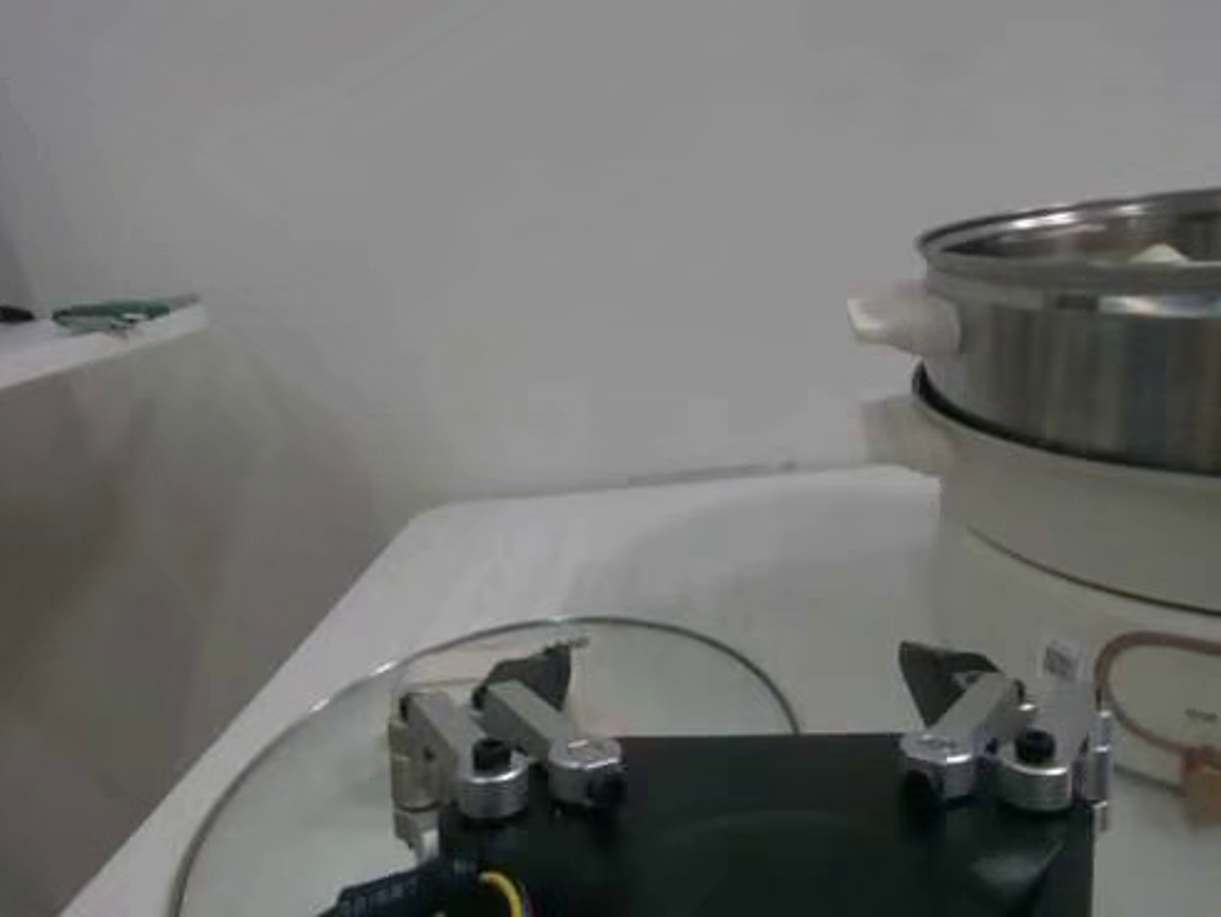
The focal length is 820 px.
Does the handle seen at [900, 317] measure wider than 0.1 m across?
no
